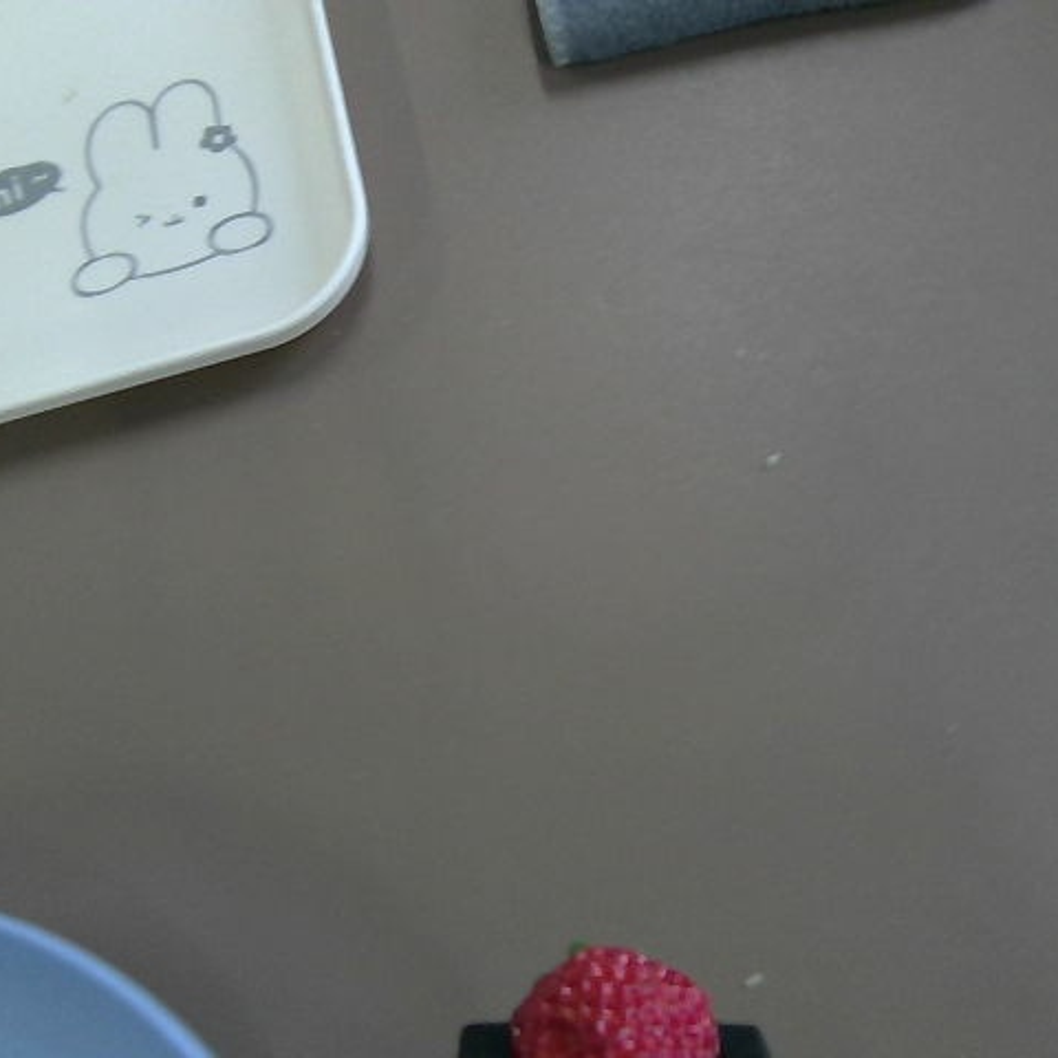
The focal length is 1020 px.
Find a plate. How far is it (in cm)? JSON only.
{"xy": [82, 199], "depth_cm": 29.8}
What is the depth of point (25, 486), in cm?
27.6
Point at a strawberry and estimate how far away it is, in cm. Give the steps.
Location: (605, 1003)
Opposite edges: (523, 1002), (708, 1002)
Apparent size = 708 − 523 = 185 px
Actual size ≈ 2.6 cm
Depth = focal length × actual size / apparent size = 1020 × 2.6 / 185 = 14.3 cm
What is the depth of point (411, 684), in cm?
24.4
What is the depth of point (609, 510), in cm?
24.8
